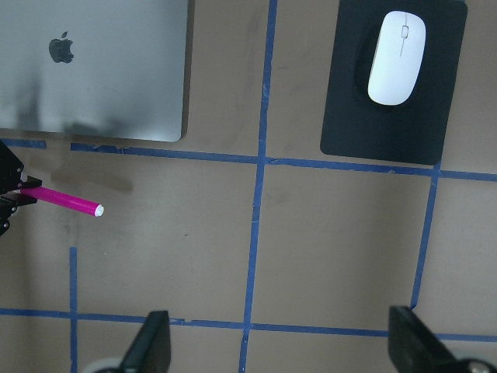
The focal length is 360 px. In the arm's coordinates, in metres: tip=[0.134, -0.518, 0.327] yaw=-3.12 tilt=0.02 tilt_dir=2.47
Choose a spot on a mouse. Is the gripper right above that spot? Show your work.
Mouse: at (399, 52)
Where the gripper would land: (256, 203)
Offset right in the image ≈ 0.176 m
Offset up in the image ≈ 0.189 m
Image right, in the arm's axes = (cos(yaw), sin(yaw)) = (cos(-3.12), sin(-3.12)) = (-1.000, -0.022)
Image up, in the arm's axes = (-sin(yaw), cos(yaw)) = (0.022, -1.000)
Move = offset right × image right + offset up × image up = 0.176 × (-1.000, -0.022) + 0.189 × (0.022, -1.000) = (-0.172, -0.193) m
Target = tip + move = (0.134, -0.518) + (-0.172, -0.193) = (-0.038, -0.711) m
Length of the move = √((-0.172)² + (-0.193)²) = 0.259 m
Lined up (within 0.02 m)? 0.259 ≥ 0.02, so no
